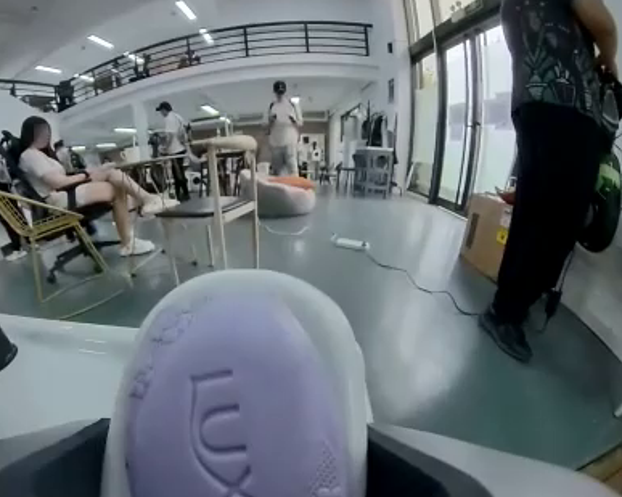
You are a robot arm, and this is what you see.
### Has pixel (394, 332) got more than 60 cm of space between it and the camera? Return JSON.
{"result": true}

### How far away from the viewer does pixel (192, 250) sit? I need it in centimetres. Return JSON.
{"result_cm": 164.6}

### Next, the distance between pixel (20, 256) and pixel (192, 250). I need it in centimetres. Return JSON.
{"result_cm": 248.1}

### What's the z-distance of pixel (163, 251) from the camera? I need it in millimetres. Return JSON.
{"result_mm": 1610}

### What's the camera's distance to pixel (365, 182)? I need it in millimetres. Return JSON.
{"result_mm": 4190}

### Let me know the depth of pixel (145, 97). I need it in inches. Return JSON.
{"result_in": 173.5}

